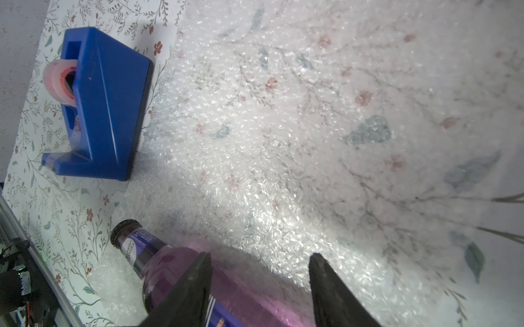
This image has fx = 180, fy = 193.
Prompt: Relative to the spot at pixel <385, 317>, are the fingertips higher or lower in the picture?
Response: higher

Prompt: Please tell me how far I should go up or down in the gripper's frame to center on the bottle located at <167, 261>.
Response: 4.9 cm down

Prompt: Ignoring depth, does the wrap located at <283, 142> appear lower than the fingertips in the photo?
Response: no

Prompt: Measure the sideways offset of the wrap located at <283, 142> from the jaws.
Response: 1.9 cm to the right

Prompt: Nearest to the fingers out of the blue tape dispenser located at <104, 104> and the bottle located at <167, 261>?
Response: the bottle

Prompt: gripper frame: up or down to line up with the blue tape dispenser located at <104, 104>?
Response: up

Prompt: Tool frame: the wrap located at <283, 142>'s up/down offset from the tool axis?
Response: 2.9 cm up

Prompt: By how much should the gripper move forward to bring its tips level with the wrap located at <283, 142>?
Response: 9.0 cm

